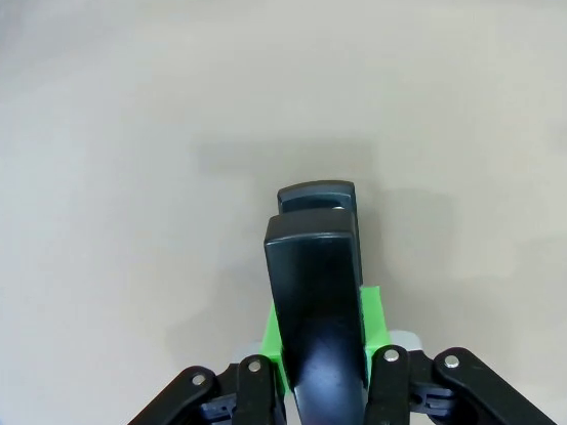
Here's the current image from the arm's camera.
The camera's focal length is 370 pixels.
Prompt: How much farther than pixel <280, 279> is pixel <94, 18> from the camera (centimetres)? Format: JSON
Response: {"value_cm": 4.5}

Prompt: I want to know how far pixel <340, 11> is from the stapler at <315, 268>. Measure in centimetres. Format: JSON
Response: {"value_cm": 11.5}

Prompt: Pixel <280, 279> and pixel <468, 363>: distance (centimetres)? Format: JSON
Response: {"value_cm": 6.2}

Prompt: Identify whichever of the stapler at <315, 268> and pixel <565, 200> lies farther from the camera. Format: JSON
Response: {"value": "pixel <565, 200>"}

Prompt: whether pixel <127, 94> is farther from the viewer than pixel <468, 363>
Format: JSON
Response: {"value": true}

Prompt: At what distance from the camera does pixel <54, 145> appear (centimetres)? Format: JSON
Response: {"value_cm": 17.1}

